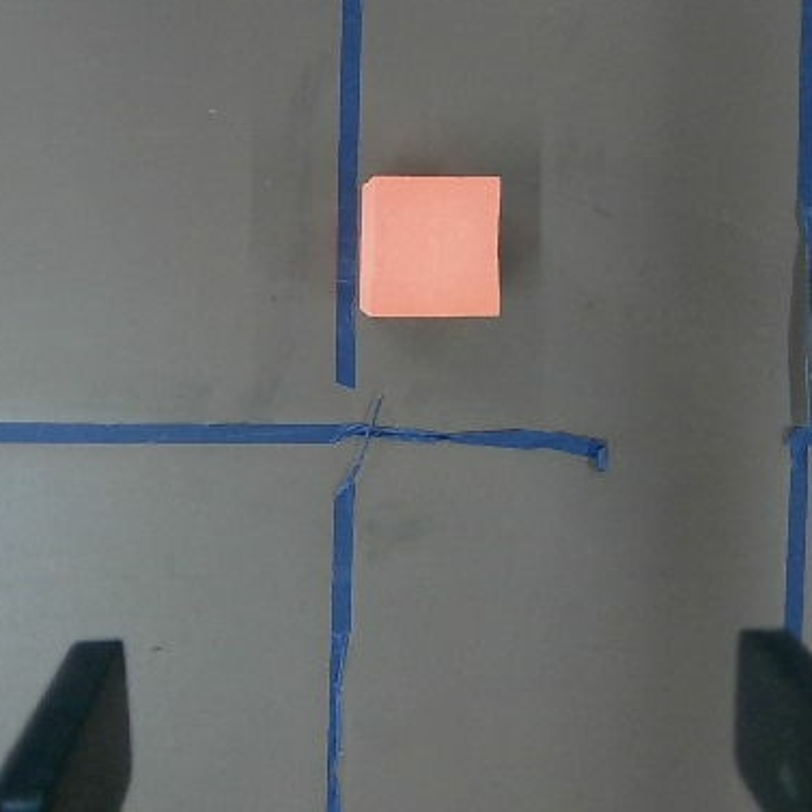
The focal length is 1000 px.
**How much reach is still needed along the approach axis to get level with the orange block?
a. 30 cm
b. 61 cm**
a.

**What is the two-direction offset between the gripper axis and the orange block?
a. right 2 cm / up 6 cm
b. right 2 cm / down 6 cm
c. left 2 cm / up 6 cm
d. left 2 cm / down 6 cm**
a.

